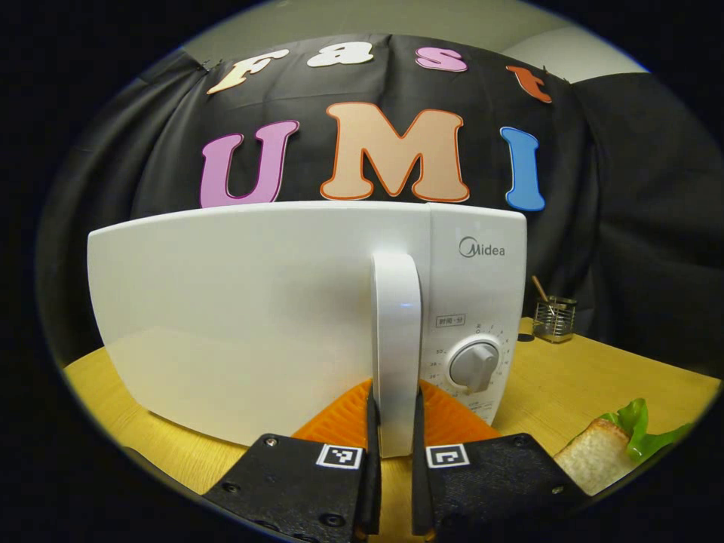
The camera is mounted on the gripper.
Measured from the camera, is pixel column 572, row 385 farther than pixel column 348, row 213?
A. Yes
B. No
A

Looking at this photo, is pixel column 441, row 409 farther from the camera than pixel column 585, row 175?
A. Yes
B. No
B

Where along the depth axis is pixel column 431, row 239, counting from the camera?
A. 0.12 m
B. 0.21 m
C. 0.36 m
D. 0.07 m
A

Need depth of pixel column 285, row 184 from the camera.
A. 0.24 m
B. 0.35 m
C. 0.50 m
C

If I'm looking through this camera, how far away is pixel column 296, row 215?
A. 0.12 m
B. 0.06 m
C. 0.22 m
A

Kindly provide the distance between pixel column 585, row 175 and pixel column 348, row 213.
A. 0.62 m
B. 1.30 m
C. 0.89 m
C

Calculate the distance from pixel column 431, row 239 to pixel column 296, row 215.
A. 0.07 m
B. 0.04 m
A

